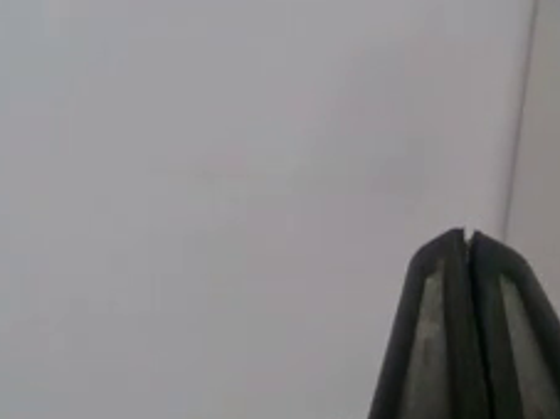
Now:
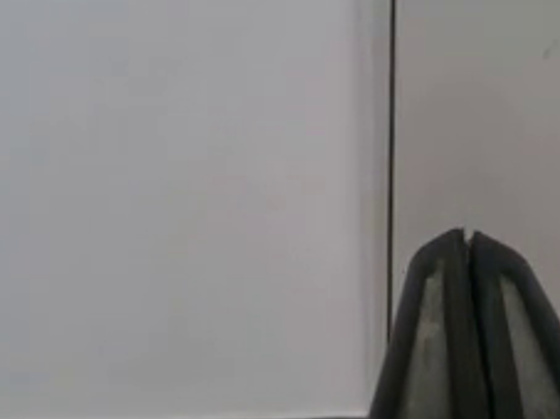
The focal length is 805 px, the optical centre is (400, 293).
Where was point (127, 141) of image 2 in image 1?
[238, 265]
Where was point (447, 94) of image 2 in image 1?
out of view
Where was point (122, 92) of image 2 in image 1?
[238, 216]
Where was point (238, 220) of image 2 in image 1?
[350, 340]
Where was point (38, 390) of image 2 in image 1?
out of view
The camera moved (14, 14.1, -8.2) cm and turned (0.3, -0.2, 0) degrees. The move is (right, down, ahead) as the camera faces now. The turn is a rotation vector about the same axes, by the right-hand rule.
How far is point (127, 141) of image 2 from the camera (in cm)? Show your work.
Match in image 1: (238, 265)
Lens distortion: small
With the camera's turn undone = (238, 265) rotated by (-0.3, 0.2, 0) degrees = (241, 269)
Shift in y = 269 - 141 = 128 px
Pixels from centre = 269 - 293 = -24 px
Depth = (focal length * move down - pixels from centre * move ahead) / shift = (805 * 14.1 - (-24) * (-8.2)) / 128 = (11350.5 - 196.8) / 128 = 11153.7 / 128 = 87.1 cm
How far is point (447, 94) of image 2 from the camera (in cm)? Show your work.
Match in image 1: out of view, so can't triangulate
Depth: about 49.8 cm
